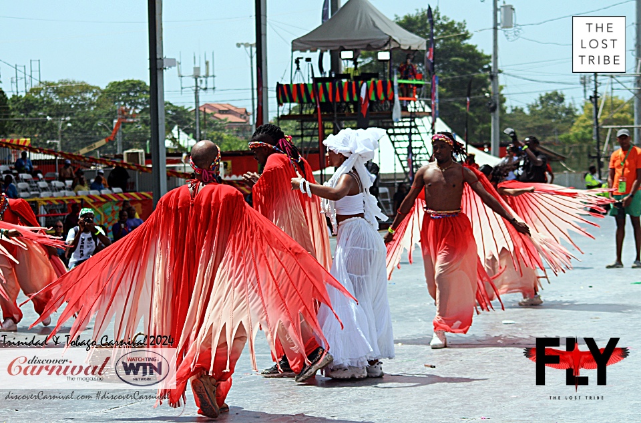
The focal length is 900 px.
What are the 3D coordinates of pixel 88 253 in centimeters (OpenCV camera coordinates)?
(-273, 49, 1061)

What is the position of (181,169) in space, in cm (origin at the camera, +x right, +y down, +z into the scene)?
(-628, -191, 4091)

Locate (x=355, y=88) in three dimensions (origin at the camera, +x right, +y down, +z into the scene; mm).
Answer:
(888, -3112, 22844)

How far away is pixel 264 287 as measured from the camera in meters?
5.31

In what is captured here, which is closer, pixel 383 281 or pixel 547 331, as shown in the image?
pixel 383 281

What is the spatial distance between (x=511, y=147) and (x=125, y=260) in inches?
340

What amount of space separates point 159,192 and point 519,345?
367 inches

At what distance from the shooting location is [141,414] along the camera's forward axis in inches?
218

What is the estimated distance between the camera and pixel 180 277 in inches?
216

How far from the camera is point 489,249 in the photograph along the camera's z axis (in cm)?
920

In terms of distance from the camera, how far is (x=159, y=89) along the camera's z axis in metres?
15.8

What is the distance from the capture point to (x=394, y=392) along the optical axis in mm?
6102

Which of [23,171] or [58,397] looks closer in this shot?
[58,397]

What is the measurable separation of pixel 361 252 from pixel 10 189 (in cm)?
1281

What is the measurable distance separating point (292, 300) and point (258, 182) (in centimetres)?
182

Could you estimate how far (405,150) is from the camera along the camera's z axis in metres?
29.9

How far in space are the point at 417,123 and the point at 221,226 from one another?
27.6 meters

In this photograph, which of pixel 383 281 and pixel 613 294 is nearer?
pixel 383 281

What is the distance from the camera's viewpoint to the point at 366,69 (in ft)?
244

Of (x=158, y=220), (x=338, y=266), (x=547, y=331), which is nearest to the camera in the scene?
(x=158, y=220)

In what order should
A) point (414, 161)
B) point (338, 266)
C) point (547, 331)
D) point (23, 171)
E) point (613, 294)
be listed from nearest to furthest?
1. point (338, 266)
2. point (547, 331)
3. point (613, 294)
4. point (23, 171)
5. point (414, 161)

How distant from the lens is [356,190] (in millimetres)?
6695

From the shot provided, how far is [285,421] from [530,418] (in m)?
1.42
